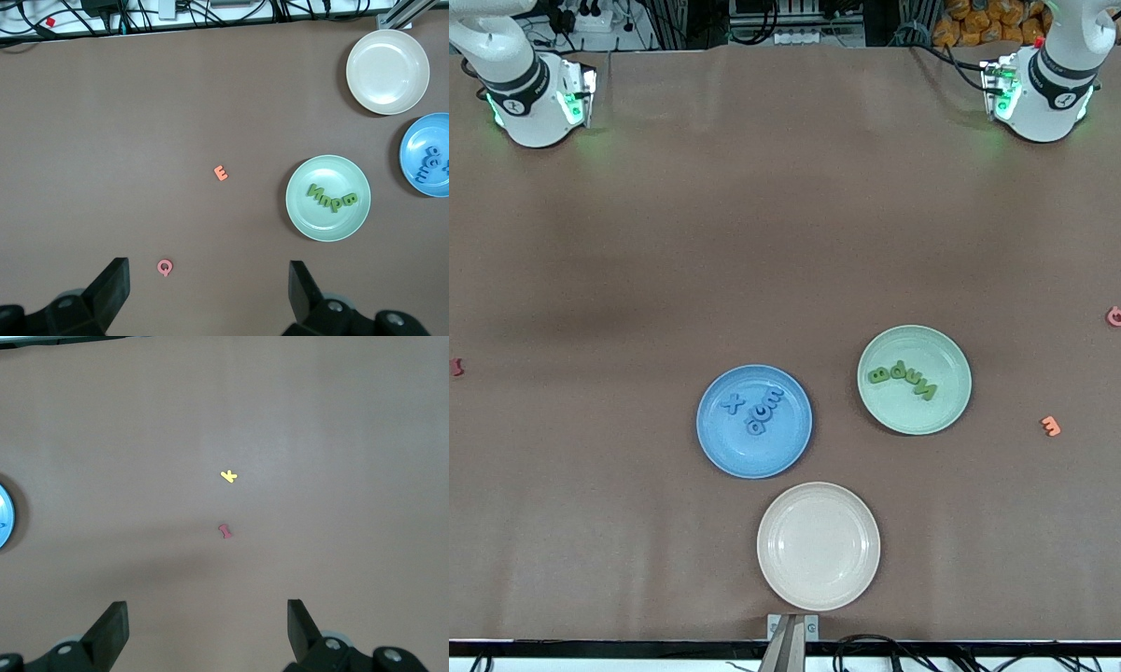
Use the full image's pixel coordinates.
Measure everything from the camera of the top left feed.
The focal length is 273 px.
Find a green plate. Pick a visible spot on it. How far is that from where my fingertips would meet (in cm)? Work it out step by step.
Where the fingertips would meet: pixel (209, 273), depth ≈ 16.4 cm
Green plate: pixel (326, 224), depth ≈ 63.4 cm
Forward = object depth - fingertip depth = 63.4 - 16.4 = 47.0 cm
Right of the fingertips ≈ 24.4 cm
Down from the fingertips ≈ 6.3 cm
Total distance = sqrt(forward^2 + right^2 + down^2) = sqrt(47.0^2 + 24.4^2 + 6.3^2) = 53.3 cm
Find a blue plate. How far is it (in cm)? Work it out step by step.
Location: (414, 136)
Edge pixels: (424, 116), (424, 193)
Apparent size = 193 - 116 = 77 px
True size ≈ 18.0 cm
Depth = focal length * true size / apparent size = 273 * 18.0 / 77 = 63.8 cm
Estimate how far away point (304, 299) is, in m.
0.12
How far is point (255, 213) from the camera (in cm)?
63.5
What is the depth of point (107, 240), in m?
0.62
